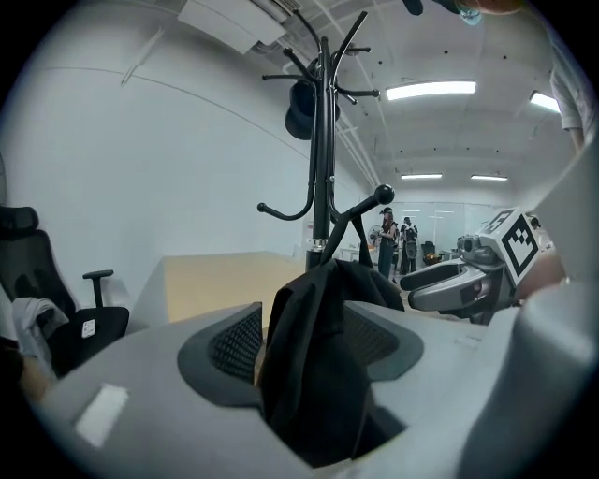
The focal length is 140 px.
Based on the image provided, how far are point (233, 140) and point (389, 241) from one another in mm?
2840

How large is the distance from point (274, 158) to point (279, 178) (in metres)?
0.235

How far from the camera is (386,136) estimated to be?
9.269 ft

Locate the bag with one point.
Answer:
(318, 365)

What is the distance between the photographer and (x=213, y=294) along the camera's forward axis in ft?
1.545

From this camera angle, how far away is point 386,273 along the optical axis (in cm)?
250.5

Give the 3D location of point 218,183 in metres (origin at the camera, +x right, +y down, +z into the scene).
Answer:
(-0.698, -0.452, 1.059)

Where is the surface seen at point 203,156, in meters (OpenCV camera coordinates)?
(-0.786, -0.651, 0.919)

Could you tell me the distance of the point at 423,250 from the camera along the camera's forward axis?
12.953 feet

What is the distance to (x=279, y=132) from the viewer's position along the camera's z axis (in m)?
1.477

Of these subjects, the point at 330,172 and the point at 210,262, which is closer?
the point at 330,172

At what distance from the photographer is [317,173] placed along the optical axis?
0.249 metres

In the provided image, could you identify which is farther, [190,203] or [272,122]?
[272,122]

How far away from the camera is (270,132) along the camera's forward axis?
1388 millimetres

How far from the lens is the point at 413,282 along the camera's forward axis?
0.177 meters

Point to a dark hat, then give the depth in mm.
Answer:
[301,110], 260 mm

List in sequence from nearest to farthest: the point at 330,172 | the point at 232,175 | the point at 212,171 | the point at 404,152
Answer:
the point at 330,172, the point at 212,171, the point at 232,175, the point at 404,152

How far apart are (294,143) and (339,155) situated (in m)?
1.456

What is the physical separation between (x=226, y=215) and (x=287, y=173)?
3.072 feet
